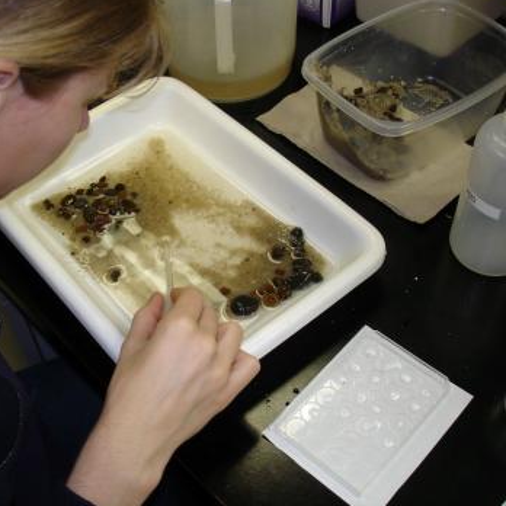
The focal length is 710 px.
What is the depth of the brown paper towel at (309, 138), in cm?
87.9
